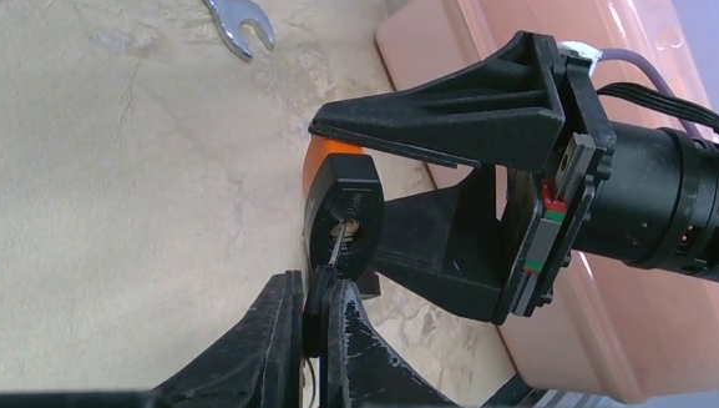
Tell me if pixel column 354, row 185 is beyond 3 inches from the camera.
yes

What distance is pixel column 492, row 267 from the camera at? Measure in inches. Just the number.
8.5

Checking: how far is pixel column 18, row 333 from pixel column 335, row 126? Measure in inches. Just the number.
7.7

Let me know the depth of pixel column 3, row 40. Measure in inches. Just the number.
11.2

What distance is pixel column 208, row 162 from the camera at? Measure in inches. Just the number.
14.1

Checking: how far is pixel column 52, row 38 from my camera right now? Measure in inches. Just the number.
11.9

